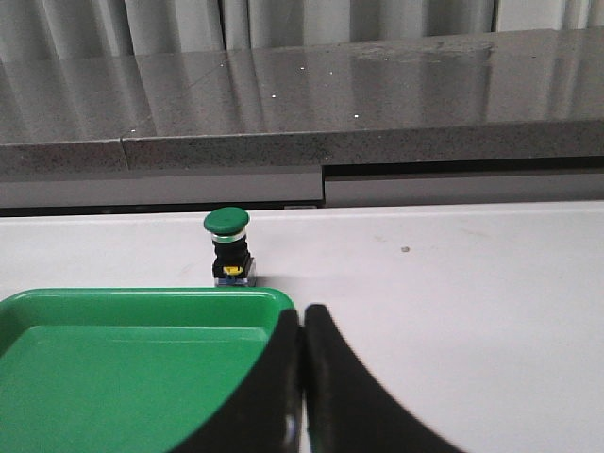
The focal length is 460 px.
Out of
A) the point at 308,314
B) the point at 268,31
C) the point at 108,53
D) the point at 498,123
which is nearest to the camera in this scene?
the point at 308,314

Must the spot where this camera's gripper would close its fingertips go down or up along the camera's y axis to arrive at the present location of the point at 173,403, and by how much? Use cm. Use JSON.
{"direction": "down", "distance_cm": 9.6}

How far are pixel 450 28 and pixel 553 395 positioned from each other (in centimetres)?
89.3

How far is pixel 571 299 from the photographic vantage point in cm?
38.3

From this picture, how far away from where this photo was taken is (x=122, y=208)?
0.586 meters

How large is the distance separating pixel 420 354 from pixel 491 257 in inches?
5.94

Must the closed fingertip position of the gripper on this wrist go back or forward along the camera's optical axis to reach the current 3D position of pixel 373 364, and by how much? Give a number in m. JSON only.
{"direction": "forward", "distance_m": 0.221}

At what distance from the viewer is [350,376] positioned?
0.264 feet

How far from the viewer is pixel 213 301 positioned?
379mm

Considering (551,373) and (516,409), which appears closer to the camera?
(516,409)

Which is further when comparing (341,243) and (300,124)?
(300,124)

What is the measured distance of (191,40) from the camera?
1040mm

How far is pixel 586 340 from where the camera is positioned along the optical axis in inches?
13.52

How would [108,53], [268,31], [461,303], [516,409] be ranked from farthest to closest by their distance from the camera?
[108,53]
[268,31]
[461,303]
[516,409]

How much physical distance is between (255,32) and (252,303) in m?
0.811

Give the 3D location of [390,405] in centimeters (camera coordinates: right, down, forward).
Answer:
(1.4, 2.9, 7.2)

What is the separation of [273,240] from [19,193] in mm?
329

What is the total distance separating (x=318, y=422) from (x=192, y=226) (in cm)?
49.0

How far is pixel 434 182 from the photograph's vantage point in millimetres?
534

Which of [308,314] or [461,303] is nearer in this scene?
[308,314]

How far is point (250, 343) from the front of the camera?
365 millimetres

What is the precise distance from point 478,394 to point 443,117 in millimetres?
306

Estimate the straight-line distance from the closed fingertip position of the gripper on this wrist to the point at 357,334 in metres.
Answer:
0.259

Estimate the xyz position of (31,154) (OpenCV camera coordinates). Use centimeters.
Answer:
(-30.8, -7.1, 54.1)

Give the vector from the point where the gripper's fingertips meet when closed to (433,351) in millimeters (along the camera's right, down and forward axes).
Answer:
(96, 68, 228)

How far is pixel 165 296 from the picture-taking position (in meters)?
0.384

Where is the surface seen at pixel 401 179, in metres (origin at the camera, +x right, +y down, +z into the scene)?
(0.118, -0.041, 0.536)
